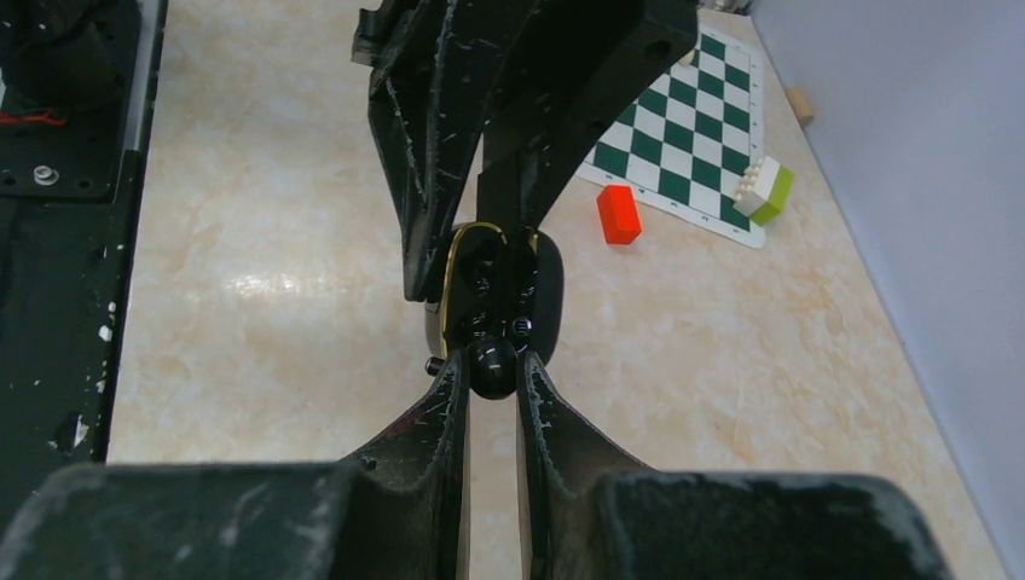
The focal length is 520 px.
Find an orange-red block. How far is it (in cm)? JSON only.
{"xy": [617, 208], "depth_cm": 47.8}
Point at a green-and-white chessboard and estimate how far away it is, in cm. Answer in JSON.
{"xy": [677, 148], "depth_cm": 57.3}
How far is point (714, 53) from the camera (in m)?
0.67
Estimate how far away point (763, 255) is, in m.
0.55
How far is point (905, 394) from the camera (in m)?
0.53
